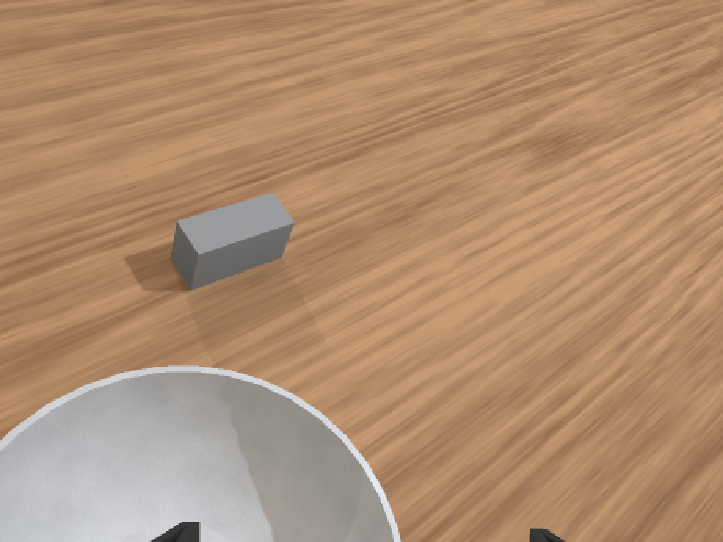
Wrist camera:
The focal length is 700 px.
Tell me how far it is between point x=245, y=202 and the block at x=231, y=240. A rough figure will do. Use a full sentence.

In the real scene, point x=245, y=202 and the block at x=231, y=240 are separated by 3 cm, point to point.

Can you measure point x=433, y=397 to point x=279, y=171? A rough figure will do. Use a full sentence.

distance from point x=433, y=397 to point x=279, y=171 is roughly 18 cm

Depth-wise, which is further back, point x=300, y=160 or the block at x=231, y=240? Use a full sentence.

As for point x=300, y=160 and the block at x=231, y=240, the farther away is point x=300, y=160.

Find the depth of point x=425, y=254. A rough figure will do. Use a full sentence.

The image puts point x=425, y=254 at a depth of 47 cm.

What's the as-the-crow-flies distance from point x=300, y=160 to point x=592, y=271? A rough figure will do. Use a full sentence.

The distance separating point x=300, y=160 and point x=592, y=271 is roughly 23 cm.

